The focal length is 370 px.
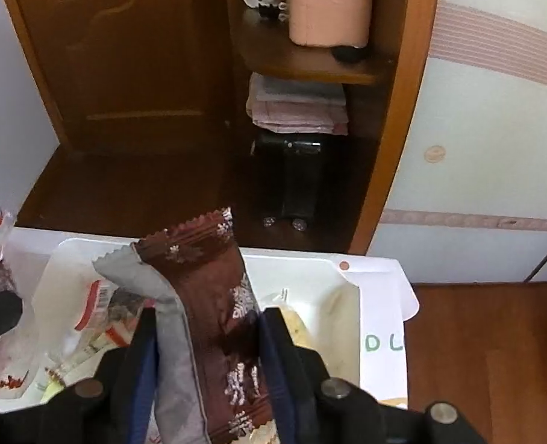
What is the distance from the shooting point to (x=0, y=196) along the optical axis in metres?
1.115

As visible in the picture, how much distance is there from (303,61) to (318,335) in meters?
0.553

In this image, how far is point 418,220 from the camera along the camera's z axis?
3.076 feet

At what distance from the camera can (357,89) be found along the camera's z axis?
87.5 centimetres

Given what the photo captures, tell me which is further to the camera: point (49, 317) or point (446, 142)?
point (446, 142)

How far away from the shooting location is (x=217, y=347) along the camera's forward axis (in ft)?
0.357

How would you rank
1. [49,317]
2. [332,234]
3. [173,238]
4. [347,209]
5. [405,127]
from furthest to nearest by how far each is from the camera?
[332,234]
[347,209]
[405,127]
[49,317]
[173,238]

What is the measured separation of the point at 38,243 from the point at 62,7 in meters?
1.101

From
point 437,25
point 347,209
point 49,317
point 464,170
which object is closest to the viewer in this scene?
point 49,317

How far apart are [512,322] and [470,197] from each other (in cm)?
60.3

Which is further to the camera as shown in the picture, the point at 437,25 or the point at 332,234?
the point at 332,234

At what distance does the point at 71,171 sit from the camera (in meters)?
1.478

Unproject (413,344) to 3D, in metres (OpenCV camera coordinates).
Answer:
(0.455, 0.381, 1.066)

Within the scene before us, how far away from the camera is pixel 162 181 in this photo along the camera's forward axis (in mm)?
1458

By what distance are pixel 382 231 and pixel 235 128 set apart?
78.6 cm

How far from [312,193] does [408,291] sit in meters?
0.675

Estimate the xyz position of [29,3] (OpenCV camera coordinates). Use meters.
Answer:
(-0.882, -0.849, 0.984)

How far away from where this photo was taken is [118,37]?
1.154m

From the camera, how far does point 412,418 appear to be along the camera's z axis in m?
0.076

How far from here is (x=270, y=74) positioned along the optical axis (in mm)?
701

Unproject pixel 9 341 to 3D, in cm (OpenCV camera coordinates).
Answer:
(-12.3, 5.9, 13.6)

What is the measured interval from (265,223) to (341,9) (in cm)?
82.3

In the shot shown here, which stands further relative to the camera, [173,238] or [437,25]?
[437,25]
